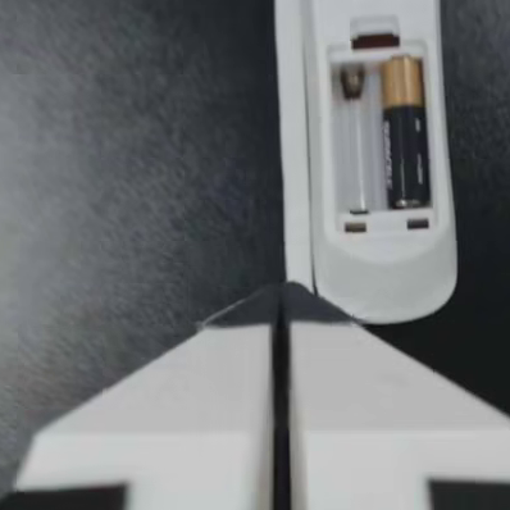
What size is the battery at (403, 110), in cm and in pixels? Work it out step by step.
True size ≈ 4.9 cm
Opposite edges: (401, 57), (409, 206)
Apparent size = sqrt((409 - 401)^2 + (206 - 57)^2) = 149 px
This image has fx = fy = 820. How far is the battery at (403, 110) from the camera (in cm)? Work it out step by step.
Depth = focal length * true size / apparent size = 820 * 4.9 / 149 = 27.0 cm
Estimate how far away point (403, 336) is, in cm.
27.9
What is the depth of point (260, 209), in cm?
28.5
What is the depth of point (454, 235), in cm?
26.1
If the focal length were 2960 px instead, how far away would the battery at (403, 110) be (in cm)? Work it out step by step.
Depth = focal length * true size / apparent size = 2960 * 4.9 / 149 = 97.3 cm
